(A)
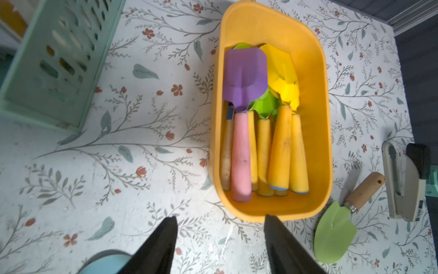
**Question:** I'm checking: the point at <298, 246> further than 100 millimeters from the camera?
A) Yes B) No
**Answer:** B) No

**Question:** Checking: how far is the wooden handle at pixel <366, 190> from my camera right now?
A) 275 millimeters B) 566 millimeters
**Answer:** A) 275 millimeters

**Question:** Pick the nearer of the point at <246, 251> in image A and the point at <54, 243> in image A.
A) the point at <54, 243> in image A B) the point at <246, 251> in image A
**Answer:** A) the point at <54, 243> in image A

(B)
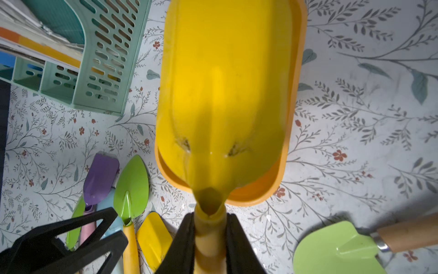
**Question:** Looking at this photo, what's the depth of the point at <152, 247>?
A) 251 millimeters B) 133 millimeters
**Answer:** A) 251 millimeters

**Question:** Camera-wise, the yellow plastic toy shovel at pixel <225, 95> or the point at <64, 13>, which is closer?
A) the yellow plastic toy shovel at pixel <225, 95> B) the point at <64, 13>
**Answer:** A) the yellow plastic toy shovel at pixel <225, 95>

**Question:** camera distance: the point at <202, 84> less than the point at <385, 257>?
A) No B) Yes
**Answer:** B) Yes

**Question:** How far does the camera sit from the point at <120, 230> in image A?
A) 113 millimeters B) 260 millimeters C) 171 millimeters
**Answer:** C) 171 millimeters

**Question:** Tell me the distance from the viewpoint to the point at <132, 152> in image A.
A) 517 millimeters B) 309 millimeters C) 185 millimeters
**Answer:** C) 185 millimeters

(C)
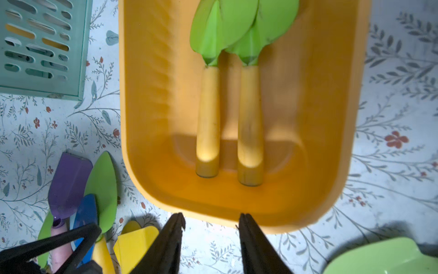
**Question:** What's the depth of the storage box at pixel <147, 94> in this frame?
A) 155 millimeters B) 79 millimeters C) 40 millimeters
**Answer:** A) 155 millimeters

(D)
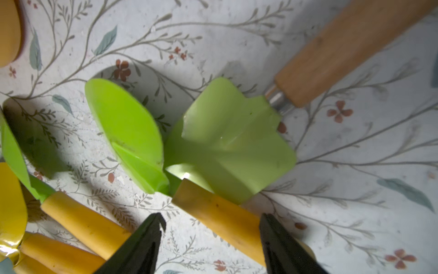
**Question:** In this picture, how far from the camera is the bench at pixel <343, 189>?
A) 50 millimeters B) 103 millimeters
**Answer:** B) 103 millimeters

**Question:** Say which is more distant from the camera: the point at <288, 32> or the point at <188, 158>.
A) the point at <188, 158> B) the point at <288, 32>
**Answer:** A) the point at <188, 158>

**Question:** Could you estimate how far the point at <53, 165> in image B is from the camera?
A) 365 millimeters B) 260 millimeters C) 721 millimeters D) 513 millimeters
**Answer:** A) 365 millimeters

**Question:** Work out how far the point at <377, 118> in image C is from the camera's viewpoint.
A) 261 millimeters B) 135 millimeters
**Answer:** B) 135 millimeters

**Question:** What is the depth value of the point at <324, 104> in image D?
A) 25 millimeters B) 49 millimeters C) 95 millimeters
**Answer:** C) 95 millimeters

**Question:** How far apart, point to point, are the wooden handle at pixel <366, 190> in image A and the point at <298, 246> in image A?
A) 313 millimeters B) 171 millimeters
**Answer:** A) 313 millimeters

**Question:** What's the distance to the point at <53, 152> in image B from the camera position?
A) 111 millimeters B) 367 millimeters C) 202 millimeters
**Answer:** B) 367 millimeters

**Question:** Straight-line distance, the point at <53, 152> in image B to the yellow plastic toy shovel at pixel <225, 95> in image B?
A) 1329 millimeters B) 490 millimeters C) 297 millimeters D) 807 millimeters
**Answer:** B) 490 millimeters

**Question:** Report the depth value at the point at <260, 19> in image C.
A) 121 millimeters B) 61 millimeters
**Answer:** A) 121 millimeters

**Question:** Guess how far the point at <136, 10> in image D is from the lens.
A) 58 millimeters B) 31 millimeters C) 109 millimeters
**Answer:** C) 109 millimeters

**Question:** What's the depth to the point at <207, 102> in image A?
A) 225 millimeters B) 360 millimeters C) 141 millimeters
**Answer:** A) 225 millimeters

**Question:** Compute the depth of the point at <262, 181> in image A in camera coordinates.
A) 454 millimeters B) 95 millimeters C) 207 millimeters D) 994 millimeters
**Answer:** C) 207 millimeters

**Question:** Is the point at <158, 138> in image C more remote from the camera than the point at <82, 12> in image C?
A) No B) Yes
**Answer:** A) No

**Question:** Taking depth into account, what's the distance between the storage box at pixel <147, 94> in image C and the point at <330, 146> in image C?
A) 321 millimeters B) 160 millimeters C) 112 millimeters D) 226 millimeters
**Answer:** B) 160 millimeters

